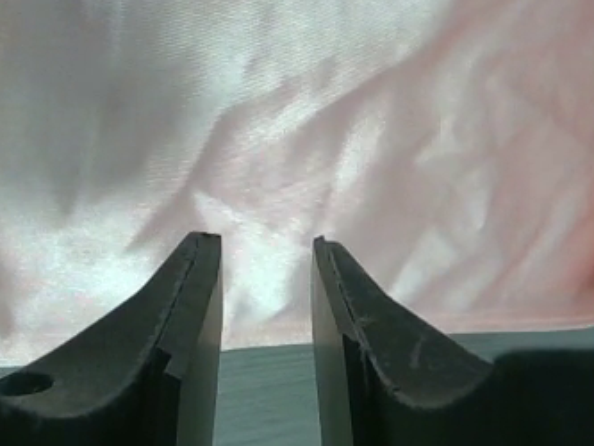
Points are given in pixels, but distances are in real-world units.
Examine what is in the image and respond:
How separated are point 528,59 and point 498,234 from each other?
3.18 inches

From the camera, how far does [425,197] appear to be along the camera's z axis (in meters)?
0.240

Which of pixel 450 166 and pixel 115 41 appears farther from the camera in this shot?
pixel 450 166

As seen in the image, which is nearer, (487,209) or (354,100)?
(354,100)

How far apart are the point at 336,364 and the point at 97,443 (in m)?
0.048

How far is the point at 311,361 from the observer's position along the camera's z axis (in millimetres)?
262

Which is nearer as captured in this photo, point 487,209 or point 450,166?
point 450,166

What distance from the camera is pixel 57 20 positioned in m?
0.134

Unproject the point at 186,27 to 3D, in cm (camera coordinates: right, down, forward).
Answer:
(-2.4, -4.3, 15.1)

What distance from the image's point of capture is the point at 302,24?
16.8cm

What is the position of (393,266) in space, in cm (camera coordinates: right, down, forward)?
(3.4, 1.5, 25.4)

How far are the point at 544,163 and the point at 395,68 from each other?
105mm

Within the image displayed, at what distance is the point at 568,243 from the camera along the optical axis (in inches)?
12.84

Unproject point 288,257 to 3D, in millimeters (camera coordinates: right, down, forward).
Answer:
(-3, 10, 218)

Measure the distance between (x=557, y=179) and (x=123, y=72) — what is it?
0.198 metres

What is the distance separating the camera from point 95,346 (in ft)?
0.286

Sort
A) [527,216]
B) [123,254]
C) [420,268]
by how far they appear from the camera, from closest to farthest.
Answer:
[123,254]
[420,268]
[527,216]

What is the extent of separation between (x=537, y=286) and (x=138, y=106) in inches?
9.47

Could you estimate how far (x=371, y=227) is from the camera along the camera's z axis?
0.766 feet

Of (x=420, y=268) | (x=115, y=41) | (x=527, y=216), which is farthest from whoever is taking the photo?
(x=527, y=216)

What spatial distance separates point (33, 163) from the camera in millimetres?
150

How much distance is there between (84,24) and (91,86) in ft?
0.047

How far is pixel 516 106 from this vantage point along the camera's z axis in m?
0.239
